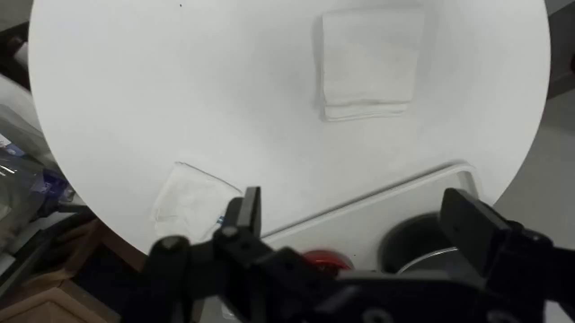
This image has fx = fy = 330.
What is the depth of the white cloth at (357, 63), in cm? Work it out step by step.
Physical span ≈ 15.0 cm
Opposite edges: (322, 65), (416, 62)
Apparent span = √((416 - 322)² + (65 - 62)²) = 94 px
Distance = focal length · physical span / apparent span = 330 · 15.0 / 94 = 52.7 cm
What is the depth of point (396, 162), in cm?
63.4
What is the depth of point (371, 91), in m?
0.555
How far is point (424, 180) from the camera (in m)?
0.638
